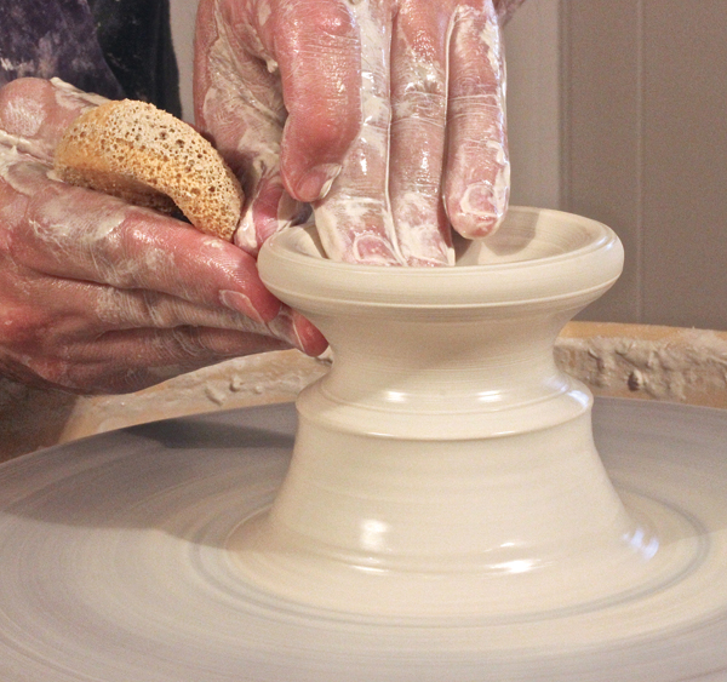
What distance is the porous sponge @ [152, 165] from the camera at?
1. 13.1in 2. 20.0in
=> 2.
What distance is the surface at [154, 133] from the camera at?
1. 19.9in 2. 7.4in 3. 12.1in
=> 1.
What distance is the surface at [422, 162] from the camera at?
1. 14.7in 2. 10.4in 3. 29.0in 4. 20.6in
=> 4.
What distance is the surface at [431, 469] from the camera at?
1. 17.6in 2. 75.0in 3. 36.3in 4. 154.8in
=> 1.
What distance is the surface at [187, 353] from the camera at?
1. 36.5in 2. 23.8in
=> 2.
